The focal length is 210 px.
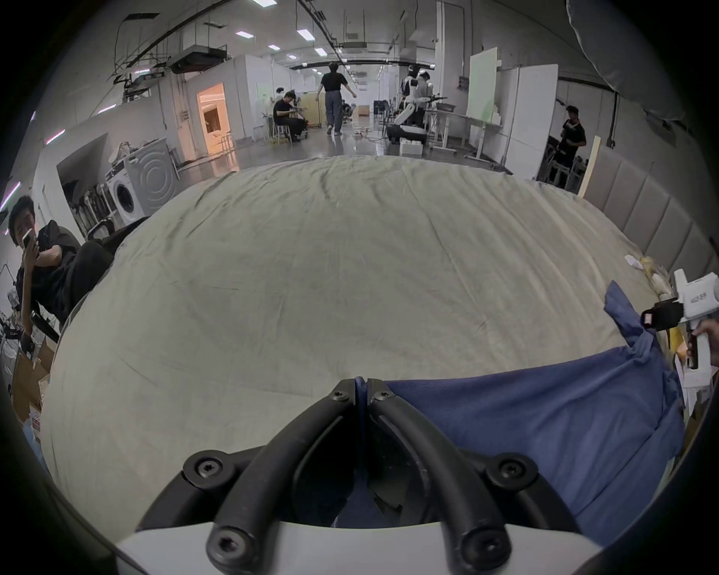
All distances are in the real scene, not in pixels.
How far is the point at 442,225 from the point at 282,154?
12.955 feet

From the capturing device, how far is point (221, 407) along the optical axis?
0.14 meters

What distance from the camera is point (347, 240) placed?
30.3 cm

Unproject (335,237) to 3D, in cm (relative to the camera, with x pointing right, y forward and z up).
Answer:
(-3.6, 30.7, 7.6)

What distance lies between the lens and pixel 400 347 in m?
0.19

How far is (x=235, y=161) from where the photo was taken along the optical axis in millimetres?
3365

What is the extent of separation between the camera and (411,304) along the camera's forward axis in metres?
0.22

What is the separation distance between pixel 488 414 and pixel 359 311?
15.3 cm

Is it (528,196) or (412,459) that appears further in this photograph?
(528,196)

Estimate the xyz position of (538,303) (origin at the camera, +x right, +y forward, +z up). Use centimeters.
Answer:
(23.9, 22.0, -1.9)

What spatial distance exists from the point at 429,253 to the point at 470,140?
5257 mm

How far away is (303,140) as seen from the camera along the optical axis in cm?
389.2

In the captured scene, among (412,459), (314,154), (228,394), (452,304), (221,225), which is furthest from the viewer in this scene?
(314,154)

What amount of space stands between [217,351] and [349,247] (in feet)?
0.69

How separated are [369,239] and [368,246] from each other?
0.02 meters

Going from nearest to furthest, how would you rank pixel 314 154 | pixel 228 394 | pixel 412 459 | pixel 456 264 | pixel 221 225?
1. pixel 412 459
2. pixel 228 394
3. pixel 456 264
4. pixel 221 225
5. pixel 314 154

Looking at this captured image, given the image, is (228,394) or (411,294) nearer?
(228,394)

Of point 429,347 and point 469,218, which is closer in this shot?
point 429,347

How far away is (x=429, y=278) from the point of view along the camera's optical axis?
0.25 metres

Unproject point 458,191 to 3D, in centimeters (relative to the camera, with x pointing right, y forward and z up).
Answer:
(24.1, 45.1, 23.8)

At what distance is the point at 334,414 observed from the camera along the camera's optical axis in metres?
0.07

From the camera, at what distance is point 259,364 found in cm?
17.5

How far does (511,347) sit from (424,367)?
10.3 cm
